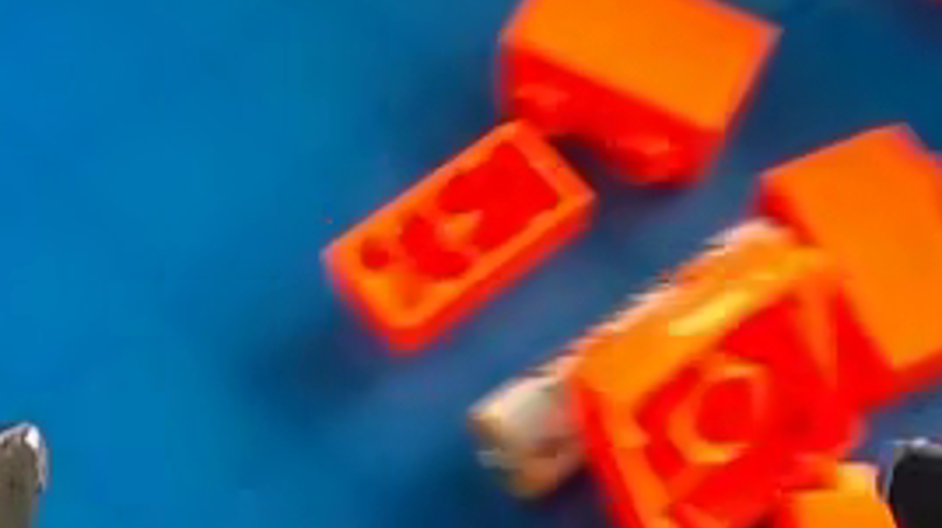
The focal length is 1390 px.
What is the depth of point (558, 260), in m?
0.20
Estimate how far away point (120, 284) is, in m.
0.21
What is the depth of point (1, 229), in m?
0.21
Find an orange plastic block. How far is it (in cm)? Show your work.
Position in the image: (502, 204)
Opposite edges: (357, 309), (565, 161)
Size in pixels = sqrt((565 - 357)**2 + (309 - 161)**2) = 255 px
Physical size ~ 3.6 cm
Depth = focal length * physical size / size in pixels = 1390 * 3.6 / 255 = 19.6 cm
